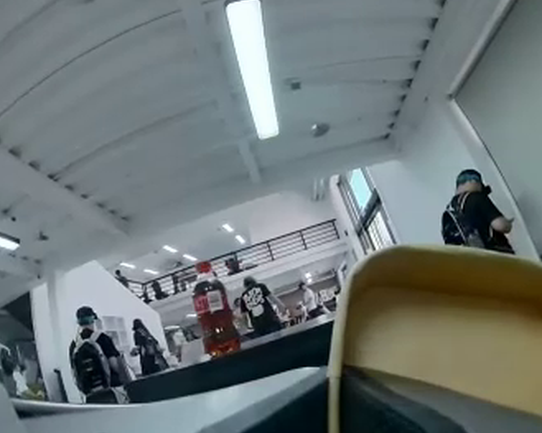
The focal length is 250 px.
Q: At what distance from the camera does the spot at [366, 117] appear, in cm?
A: Around 278.5 cm.
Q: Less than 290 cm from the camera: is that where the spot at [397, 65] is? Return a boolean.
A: True
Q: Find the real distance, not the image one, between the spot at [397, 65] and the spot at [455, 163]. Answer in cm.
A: Around 117.4 cm.
